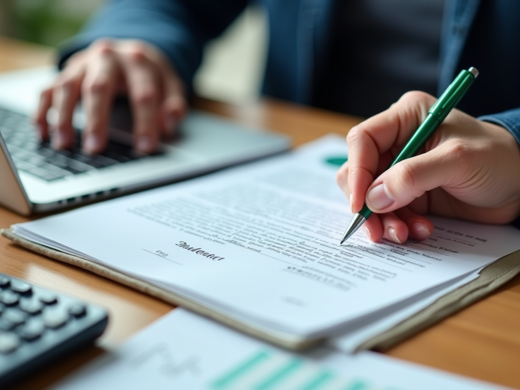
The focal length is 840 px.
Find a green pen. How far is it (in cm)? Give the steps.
Pixel: (422, 133)
Endpoints: (339, 244), (474, 68)
Size in the image = sqrt((474 - 339)**2 + (244 - 68)**2) = 222 px
Real size ~ 13.0 cm
Depth = focal length * real size / size in the image = 840 * 13.0 / 222 = 49.2 cm
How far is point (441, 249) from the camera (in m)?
0.47
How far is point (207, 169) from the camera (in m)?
0.60
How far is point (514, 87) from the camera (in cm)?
72.4
